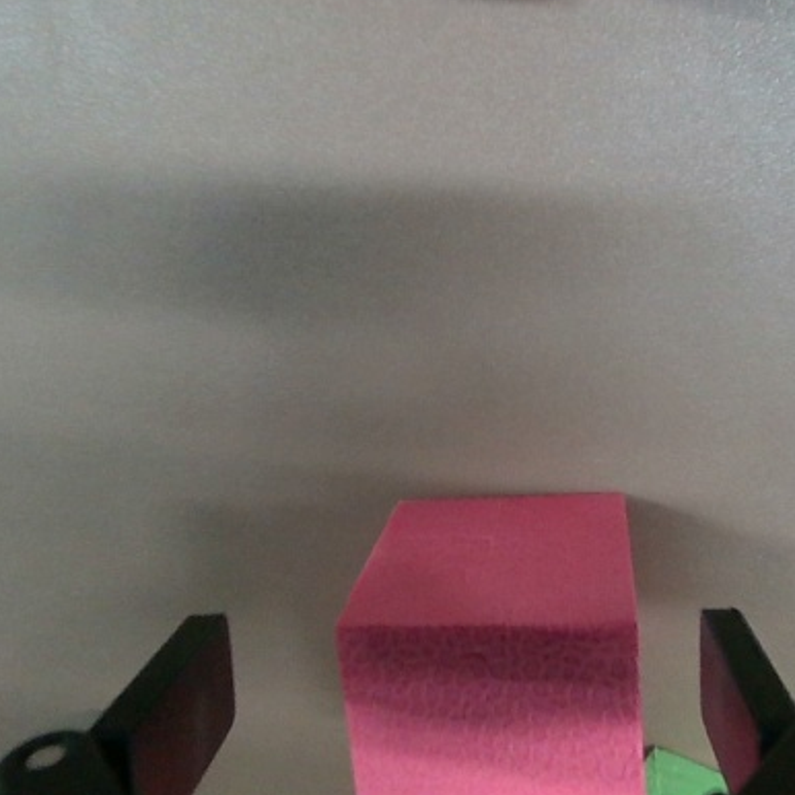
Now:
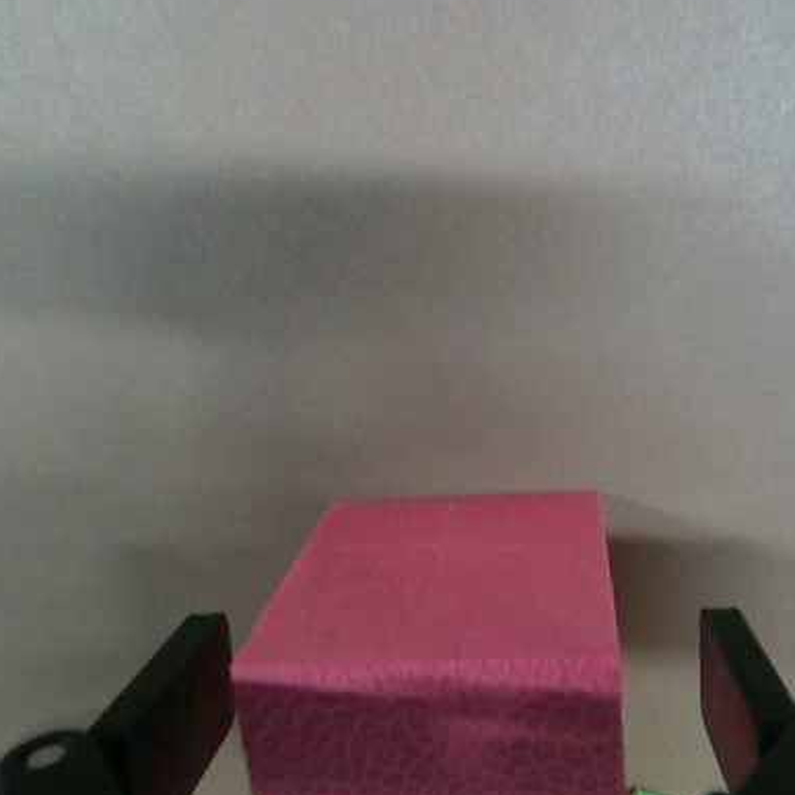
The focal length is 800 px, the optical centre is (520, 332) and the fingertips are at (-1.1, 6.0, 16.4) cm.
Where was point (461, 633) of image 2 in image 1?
[513, 604]
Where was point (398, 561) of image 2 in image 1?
[459, 547]
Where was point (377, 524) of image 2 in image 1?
[439, 517]
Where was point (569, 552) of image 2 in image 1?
[598, 544]
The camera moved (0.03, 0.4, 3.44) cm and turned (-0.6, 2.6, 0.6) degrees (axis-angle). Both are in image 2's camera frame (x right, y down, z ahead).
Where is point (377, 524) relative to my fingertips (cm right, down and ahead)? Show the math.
In image 1: (439, 517)
Lens distortion: small
Without the rotation = (439, 517) rotated by (0.6, -2.6, -0.6) degrees = (404, 510)
Parallax in x = 404 − 377 = 27 px
Pixels from centre = 404 − 520 = -116 px
Depth = (focal length × move right − pixels from centre × move ahead) / parallax = (800 × 0.03 − (-116) × 3.44) / 27 = (24 − (-399.04)) / 27 = 423.04 / 27 = 15.7 cm
Right of the camera = (x − centre x) × depth / focal length = (377 − 520) × 15.7 / 800 = -2.8 cm
Down from the camera = (y − centre y) × depth / focal length = (524 − 332) × 15.7 / 800 = 3.8 cm
Offset = (right, down, depth) − fingertips = (-2.8, 3.8, 15.7) − (-1.1, 6.0, 16.4) = (-1.7, -2.2, -0.7) cm
Would the fingertips close on that exact spot? no
